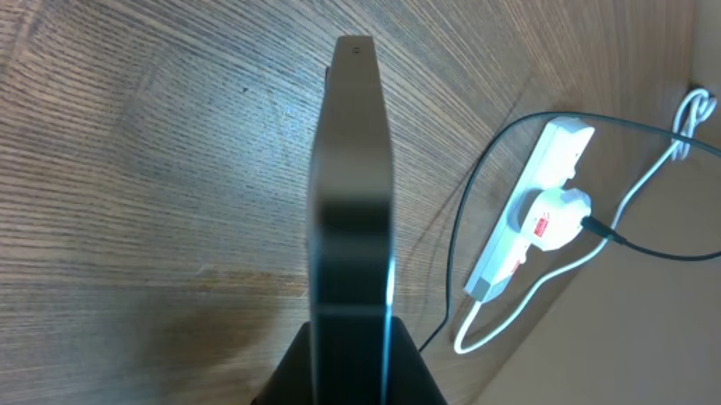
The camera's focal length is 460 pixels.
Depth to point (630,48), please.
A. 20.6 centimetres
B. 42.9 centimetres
B
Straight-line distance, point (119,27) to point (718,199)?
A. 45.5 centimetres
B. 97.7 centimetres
B
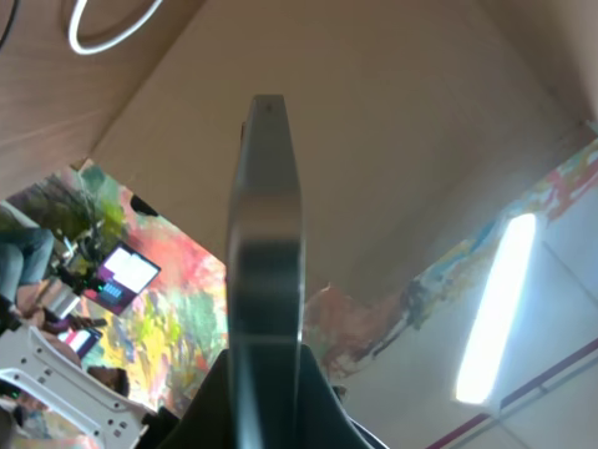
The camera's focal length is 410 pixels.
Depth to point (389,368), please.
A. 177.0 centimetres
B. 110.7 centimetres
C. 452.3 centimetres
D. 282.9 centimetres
D
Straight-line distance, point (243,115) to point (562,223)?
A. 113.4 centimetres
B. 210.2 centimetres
B
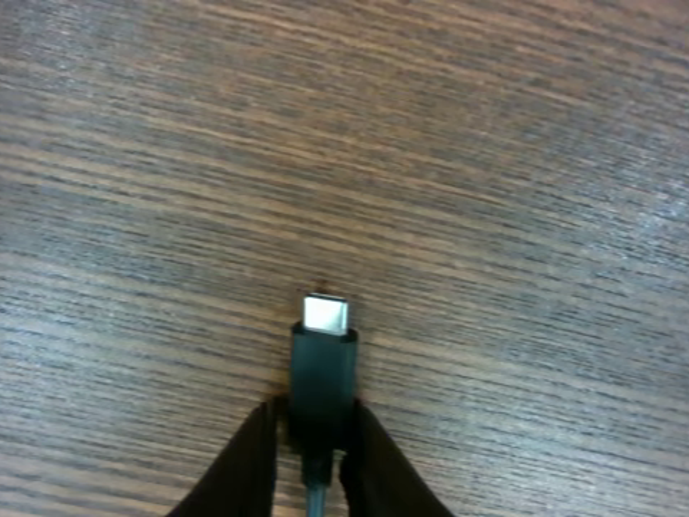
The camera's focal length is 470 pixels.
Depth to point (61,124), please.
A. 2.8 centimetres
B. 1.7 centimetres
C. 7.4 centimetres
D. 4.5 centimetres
C
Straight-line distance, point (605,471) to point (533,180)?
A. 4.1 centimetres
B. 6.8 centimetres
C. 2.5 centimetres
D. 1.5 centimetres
B
